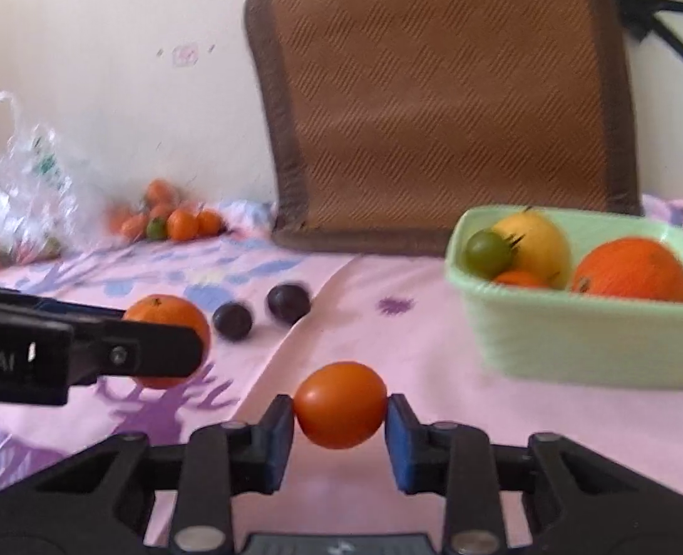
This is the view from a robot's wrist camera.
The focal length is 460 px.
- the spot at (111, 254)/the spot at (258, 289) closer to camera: The spot at (258, 289).
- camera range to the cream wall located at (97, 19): 501mm.
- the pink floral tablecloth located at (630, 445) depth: 163mm.
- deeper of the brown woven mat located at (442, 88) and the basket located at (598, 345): The brown woven mat.
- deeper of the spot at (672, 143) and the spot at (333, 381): The spot at (672, 143).
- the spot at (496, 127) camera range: 417mm.
